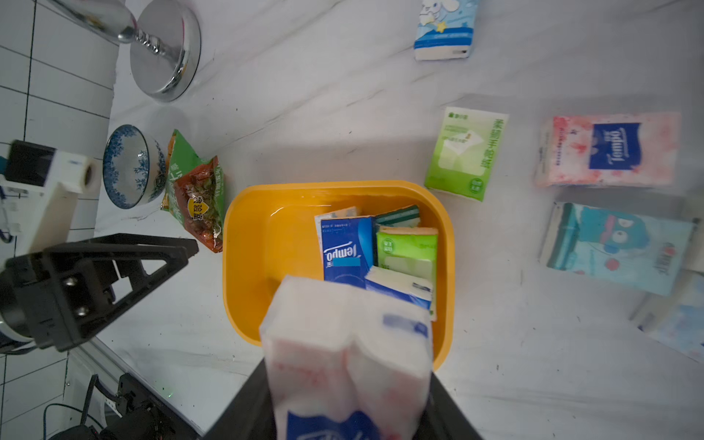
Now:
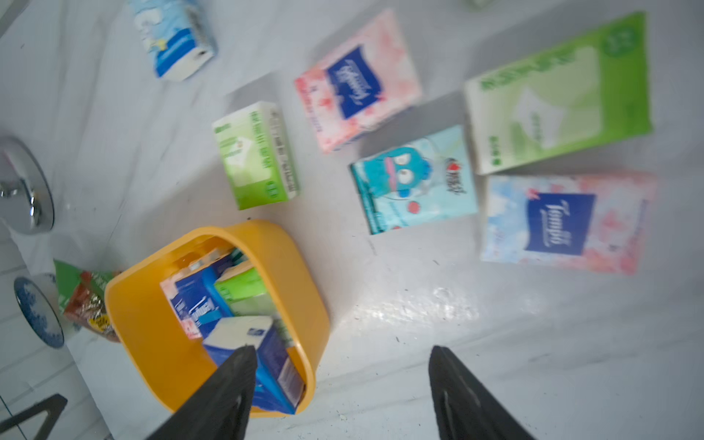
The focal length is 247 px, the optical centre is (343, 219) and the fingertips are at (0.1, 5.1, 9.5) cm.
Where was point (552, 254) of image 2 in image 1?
out of view
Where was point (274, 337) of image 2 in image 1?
[430, 301]
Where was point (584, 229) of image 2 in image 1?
out of view
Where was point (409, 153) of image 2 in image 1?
[635, 222]
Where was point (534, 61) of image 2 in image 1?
out of view
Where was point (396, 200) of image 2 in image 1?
[599, 250]
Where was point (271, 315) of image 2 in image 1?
[428, 284]
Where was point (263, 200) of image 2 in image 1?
[459, 189]
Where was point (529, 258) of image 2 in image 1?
[699, 353]
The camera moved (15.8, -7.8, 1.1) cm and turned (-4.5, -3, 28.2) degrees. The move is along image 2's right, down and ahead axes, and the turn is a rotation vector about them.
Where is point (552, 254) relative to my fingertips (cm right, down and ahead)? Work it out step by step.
In image 1: out of view, so can't triangulate
Depth by eye ≈ 15.4 cm
Right of the camera ≈ 13.1 cm
Down from the camera ≈ 2.0 cm
Offset = (right, down, depth) - fingertips = (13.1, 2.0, 15.4) - (0.1, 5.1, 9.5) = (13.0, -3.1, 5.9) cm
If I closed now, would that point be between the fingertips? no
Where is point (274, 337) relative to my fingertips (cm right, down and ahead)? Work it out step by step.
In image 1: (430, 301)
Lens distortion: small
With the camera's turn undone = (430, 301) rotated by (4.5, 3, -28.2) degrees = (467, 229)
Parallax in x = 467 - 274 = 193 px
Pixels from centre = 467 - 343 = 124 px
Depth = (focal length · move right - pixels from centre · move ahead) / parallax = (247 · 15.8 - 124 · 1.1) / 193 = (3902.6 - 136.4) / 193 = 3766.2 / 193 = 19.5 cm
Right of the camera ≈ -5.4 cm
Down from the camera ≈ 8.6 cm
Offset = (right, down, depth) - fingertips = (-5.4, 8.6, 19.5) - (0.1, 5.1, 9.5) = (-5.5, 3.5, 10.0) cm
If I closed now, would that point be between the fingertips? no
